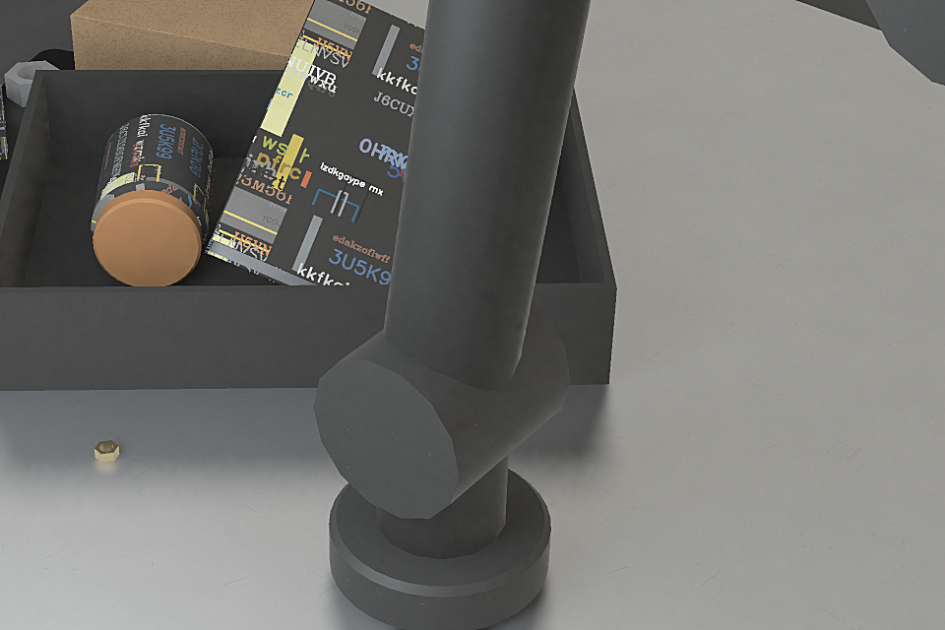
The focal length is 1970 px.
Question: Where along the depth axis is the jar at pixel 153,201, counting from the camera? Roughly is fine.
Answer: Roughly 4 feet from the viewpoint.

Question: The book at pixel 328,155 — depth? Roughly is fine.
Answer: Its depth is about 4 feet.

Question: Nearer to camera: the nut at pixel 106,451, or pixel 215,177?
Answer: the nut at pixel 106,451

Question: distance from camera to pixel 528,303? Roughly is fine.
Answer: Approximately 3 feet.

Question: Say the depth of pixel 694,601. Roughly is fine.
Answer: Maybe 4 feet.

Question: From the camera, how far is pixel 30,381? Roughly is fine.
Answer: Roughly 4 feet from the viewpoint.

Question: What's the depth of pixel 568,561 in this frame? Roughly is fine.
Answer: Around 4 feet.

